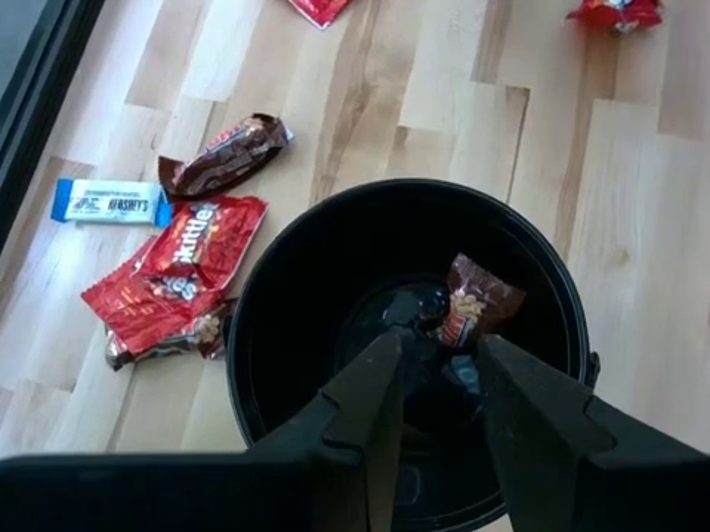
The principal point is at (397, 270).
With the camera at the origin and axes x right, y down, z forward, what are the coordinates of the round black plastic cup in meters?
(-0.010, -0.017, 0.256)
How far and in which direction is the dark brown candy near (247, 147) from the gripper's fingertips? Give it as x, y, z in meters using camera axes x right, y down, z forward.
(-0.114, -0.105, 0.221)
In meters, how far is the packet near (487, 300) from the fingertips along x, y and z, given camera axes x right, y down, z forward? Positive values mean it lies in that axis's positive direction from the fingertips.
(0.035, -0.004, 0.131)
